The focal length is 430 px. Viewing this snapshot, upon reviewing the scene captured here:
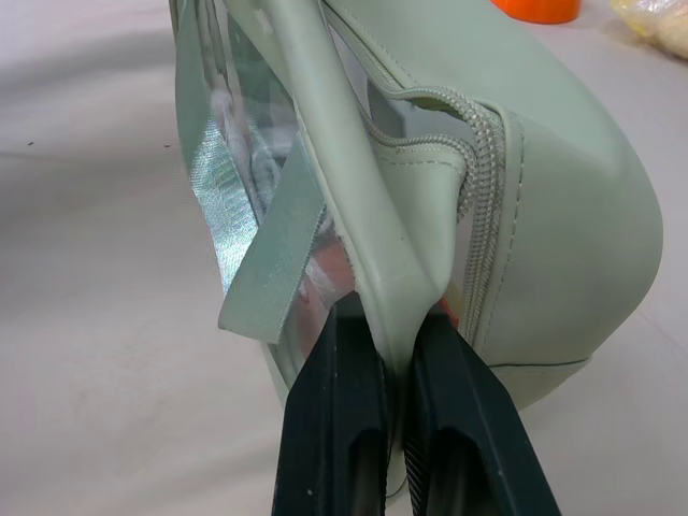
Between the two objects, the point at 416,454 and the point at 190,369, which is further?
the point at 190,369

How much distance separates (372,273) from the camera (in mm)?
67

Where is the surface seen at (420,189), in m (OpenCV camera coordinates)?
(0.015, -0.013, 0.079)

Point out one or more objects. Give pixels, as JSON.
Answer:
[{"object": "mint strap", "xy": [275, 258]}]

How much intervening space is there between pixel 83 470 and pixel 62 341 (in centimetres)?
6.5

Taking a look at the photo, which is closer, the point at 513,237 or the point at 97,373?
the point at 513,237

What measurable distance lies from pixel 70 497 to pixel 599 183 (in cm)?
21.0

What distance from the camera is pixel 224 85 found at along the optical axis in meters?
0.191

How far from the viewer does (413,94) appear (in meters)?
0.084

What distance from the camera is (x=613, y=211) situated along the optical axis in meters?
0.088

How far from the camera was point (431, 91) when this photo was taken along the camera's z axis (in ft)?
0.271

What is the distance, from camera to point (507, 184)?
78 millimetres

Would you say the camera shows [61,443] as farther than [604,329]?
Yes

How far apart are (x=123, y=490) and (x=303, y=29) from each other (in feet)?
0.598

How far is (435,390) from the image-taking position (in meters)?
0.061

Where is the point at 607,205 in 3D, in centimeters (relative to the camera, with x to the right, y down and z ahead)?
(5.6, -1.1, 8.8)

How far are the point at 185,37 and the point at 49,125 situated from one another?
199 mm

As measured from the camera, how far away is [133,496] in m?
0.168
